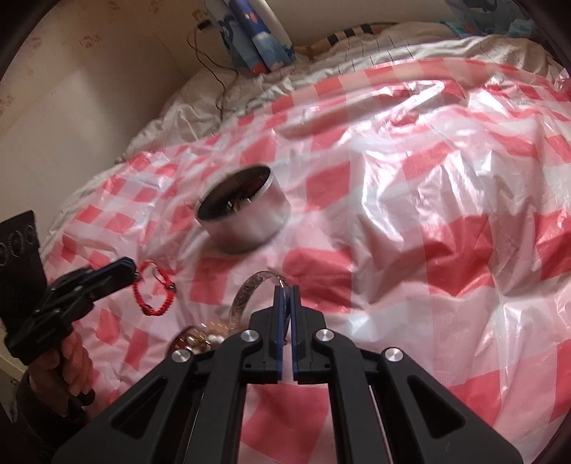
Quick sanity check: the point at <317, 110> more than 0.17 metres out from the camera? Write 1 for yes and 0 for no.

1

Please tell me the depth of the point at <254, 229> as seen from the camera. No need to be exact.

The depth is 0.21 metres.

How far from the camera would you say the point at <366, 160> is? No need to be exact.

The point at <366, 160> sits about 0.21 metres away.

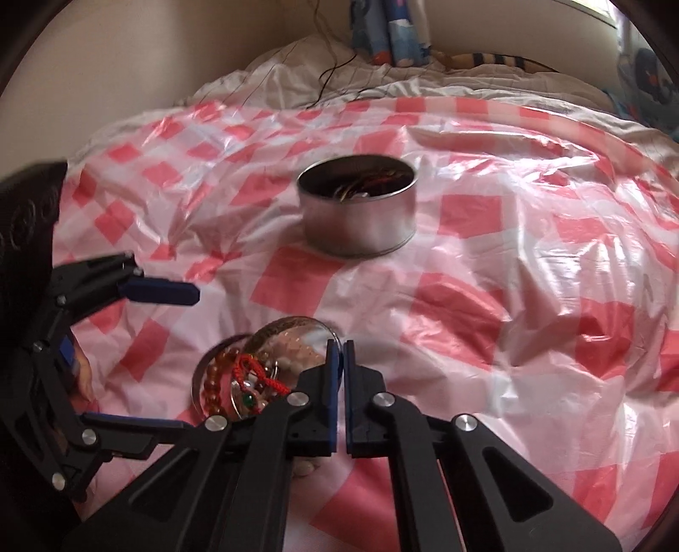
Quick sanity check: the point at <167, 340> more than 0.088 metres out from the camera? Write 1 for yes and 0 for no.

1

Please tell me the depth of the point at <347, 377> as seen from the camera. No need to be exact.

The depth is 0.09 metres.

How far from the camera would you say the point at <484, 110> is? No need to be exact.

The point at <484, 110> sits about 0.32 metres away.

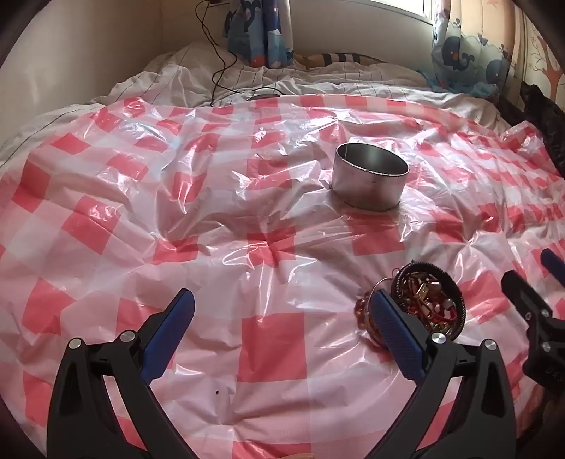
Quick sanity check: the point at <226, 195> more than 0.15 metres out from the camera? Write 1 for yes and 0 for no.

1

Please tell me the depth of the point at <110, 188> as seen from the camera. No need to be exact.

The depth is 0.19 metres.

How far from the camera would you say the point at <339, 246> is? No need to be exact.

The point at <339, 246> sits about 0.21 metres away.

